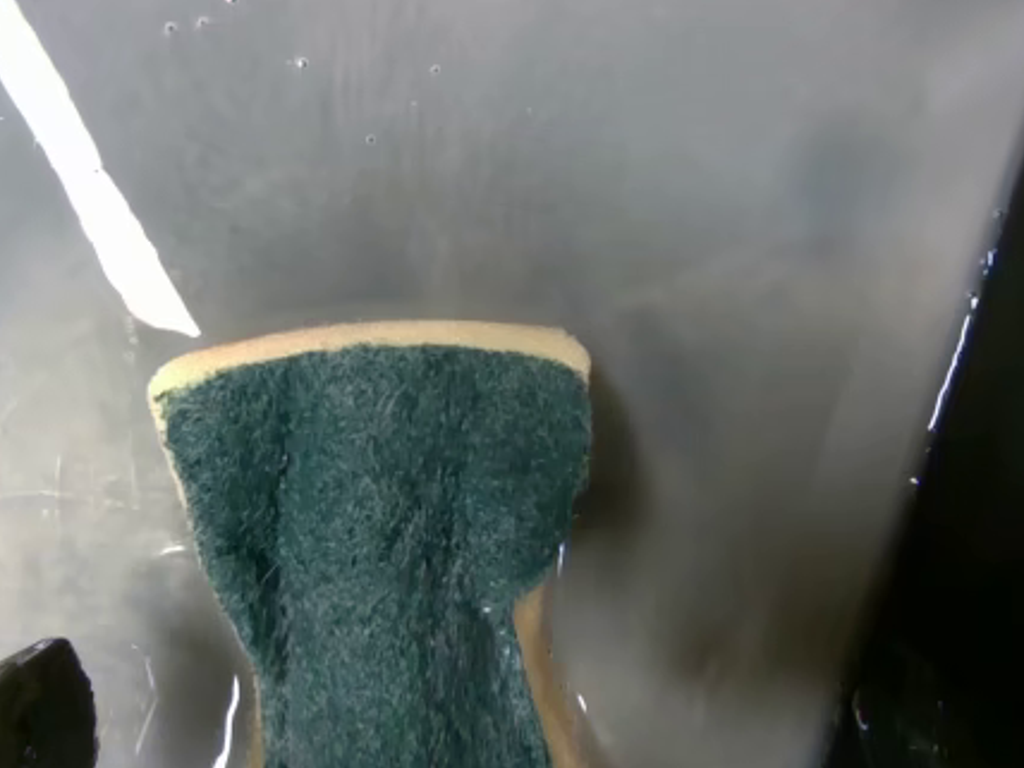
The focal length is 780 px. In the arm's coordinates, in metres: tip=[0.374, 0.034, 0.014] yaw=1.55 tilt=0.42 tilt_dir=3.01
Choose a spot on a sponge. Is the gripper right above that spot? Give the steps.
Sponge: pixel (384, 575)
Spot straight below the gripper: (469, 680)
Error right in the image ≈ -0.009 m
Error up in the image ≈ 0.015 m
Image right, in the arm's axes = (cos(yaw), sin(yaw)) = (cos(1.55), sin(1.55)) = (0.021, 1.000)
Image up, in the arm's axes = (-sin(yaw), cos(yaw)) = (-1.000, 0.021)
Move = error right × image right + error up × image up = -0.009 × (0.021, 1.000) + 0.015 × (-1.000, 0.021) = (-0.015, -0.009) m
New position = tip + move = (0.374, 0.034) + (-0.015, -0.009) = (0.359, 0.025) m
Distance to move = √((-0.015)² + (-0.009)²) = 0.017 m
Lined up (within 0.02 m)? 0.017 < 0.02, so yes
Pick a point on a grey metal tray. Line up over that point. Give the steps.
Grey metal tray: pixel (668, 261)
Spot straight below the gripper: (469, 680)
Error right in the image ≈ 0.031 m
Error up in the image ≈ 0.055 m
Image right, in the arm's axes = (cos(yaw), sin(yaw)) = (cos(1.55), sin(1.55)) = (0.021, 1.000)
Image up, in the arm's axes = (-sin(yaw), cos(yaw)) = (-1.000, 0.021)
Move = error right × image right + error up × image up = 0.031 × (0.021, 1.000) + 0.055 × (-1.000, 0.021) = (-0.054, 0.032) m
New position = tip + move = (0.374, 0.034) + (-0.054, 0.032) = (0.320, 0.066) m
Distance to move = √((-0.054)² + 0.032²) = 0.063 m
Lined up before the move (within 0.02 m)? 0.063 ≥ 0.02, so no
